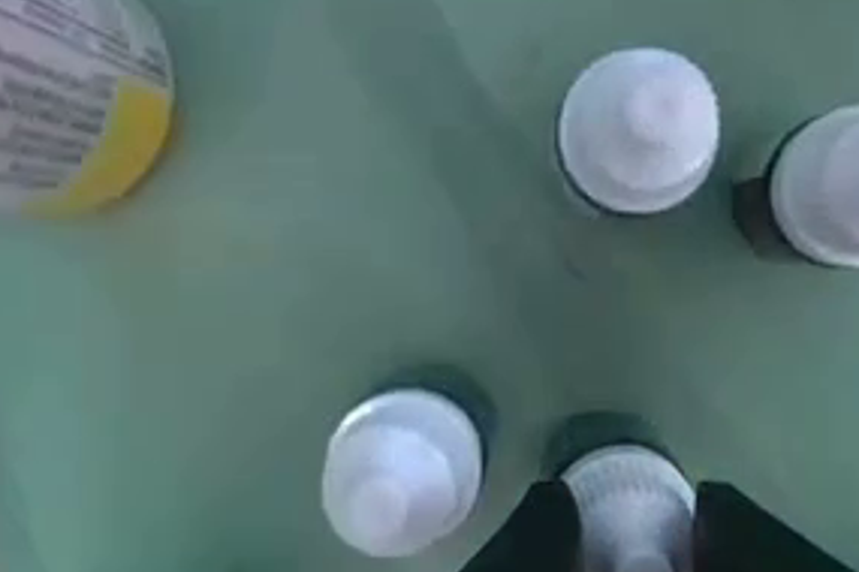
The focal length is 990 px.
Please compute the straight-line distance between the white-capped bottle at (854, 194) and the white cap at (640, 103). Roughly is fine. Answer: 24 mm
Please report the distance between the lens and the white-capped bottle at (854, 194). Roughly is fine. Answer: 101 mm
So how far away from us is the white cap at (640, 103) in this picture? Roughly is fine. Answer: 99 mm
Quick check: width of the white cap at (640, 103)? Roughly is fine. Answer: 17 mm
